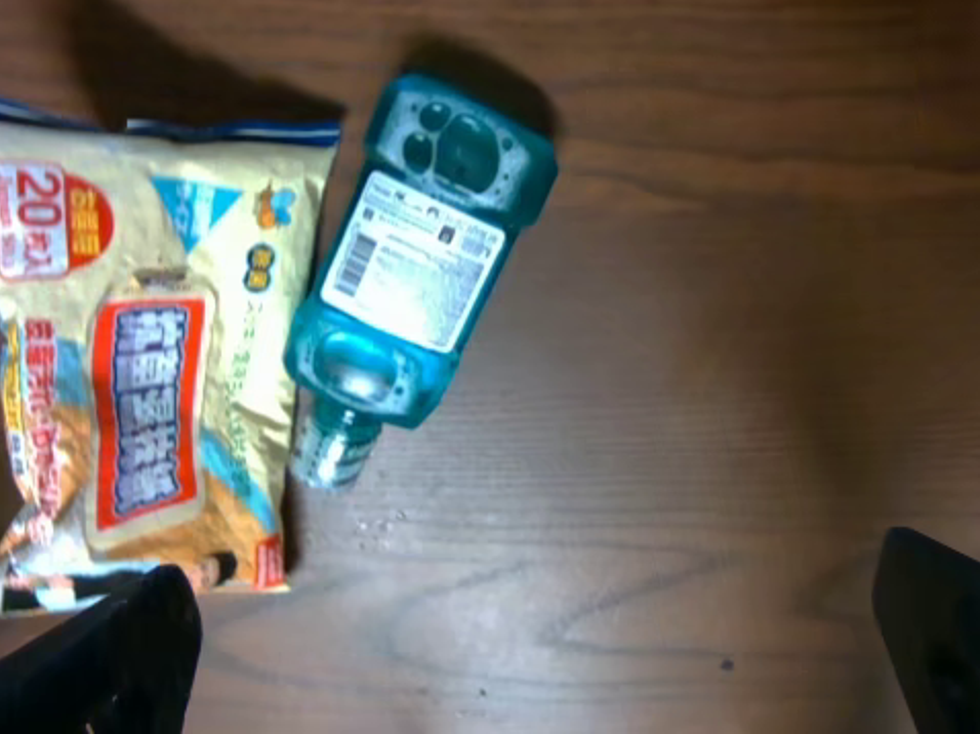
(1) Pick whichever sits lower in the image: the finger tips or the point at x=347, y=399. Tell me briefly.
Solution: In the image, the finger tips appear lower than the point at x=347, y=399.
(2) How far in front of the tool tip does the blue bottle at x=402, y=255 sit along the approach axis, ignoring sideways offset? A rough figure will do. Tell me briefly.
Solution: About 0.19 meters.
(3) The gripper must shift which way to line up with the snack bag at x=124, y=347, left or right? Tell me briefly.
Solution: Hmm, left.
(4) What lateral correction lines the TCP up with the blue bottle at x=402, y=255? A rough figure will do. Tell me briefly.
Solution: From here, 0.05 meters to the left.
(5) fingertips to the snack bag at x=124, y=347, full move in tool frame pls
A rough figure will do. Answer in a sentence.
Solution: Go 0.14 meters to the left, 0.02 meters down and 0.14 meters forward.
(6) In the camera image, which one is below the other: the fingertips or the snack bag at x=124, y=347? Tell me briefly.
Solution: The fingertips appear below the snack bag at x=124, y=347 in the camera image.
